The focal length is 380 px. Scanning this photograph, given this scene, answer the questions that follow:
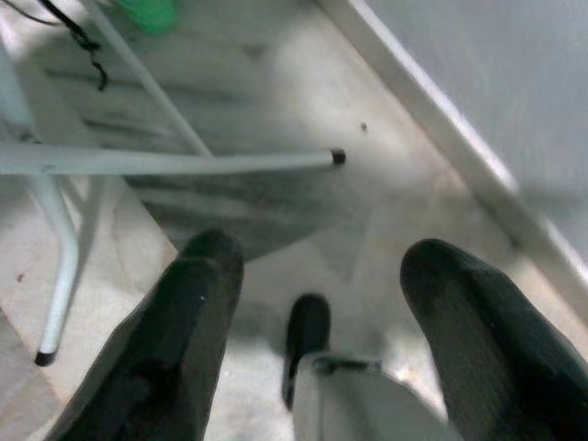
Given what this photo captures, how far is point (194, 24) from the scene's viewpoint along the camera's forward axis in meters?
0.823

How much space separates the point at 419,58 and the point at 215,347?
2.131ft

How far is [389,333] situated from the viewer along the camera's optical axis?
0.659 meters

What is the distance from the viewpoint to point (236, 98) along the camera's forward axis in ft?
2.537

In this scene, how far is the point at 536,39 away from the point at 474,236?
351 millimetres

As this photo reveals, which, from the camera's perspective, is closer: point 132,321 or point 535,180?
point 132,321

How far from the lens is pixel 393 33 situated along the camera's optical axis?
636mm

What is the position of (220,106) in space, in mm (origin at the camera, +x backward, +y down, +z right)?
(-770, -236, -163)

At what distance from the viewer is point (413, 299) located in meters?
0.097

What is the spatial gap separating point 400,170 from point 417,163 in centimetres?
3.5

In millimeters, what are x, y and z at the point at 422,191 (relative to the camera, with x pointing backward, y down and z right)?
(-691, -54, 223)

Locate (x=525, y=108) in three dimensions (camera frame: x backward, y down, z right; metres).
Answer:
(-0.500, -0.150, 0.298)

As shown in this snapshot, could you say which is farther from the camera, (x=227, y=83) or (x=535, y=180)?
(x=227, y=83)

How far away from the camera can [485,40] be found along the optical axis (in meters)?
0.485

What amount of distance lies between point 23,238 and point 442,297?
772 millimetres

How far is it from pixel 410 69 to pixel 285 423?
629 millimetres

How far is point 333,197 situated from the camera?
69.0cm

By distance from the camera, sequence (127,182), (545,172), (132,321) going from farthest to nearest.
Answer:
1. (127,182)
2. (545,172)
3. (132,321)

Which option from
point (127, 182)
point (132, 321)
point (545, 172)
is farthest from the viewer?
point (127, 182)

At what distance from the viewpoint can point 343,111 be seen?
72.3 cm

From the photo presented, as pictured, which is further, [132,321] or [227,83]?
[227,83]

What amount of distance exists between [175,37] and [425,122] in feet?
1.857
